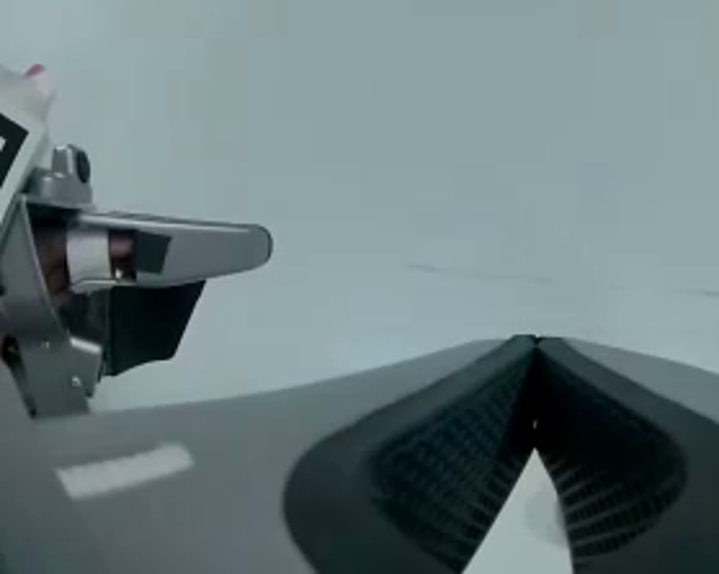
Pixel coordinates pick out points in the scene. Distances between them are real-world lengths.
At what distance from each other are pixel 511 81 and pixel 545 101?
0.325 ft

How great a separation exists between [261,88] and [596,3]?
0.926 m

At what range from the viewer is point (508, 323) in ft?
2.768

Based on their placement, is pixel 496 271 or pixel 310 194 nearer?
pixel 496 271

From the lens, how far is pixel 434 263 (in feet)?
2.873

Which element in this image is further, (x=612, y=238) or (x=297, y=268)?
(x=297, y=268)

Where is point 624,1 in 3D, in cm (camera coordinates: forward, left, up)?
(68.0, -66.3, 75.6)

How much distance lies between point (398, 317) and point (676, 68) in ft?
3.175

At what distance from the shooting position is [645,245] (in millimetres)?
744

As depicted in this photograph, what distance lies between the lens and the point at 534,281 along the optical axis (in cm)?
82.1

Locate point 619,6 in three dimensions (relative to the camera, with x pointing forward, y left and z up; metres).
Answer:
(0.686, -0.644, 0.736)

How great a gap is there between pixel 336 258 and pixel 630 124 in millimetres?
779

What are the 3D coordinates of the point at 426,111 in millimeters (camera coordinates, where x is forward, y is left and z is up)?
(853, -136, 402)

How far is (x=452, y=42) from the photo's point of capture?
82.1 centimetres

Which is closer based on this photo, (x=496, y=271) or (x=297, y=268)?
(x=496, y=271)

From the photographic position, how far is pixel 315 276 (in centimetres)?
94.6

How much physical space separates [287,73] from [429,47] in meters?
0.366

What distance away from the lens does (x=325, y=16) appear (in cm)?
90.1

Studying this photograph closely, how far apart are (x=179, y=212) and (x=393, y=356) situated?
0.622 m

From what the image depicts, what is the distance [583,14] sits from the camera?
0.719m

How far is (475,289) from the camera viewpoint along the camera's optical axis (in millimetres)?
857
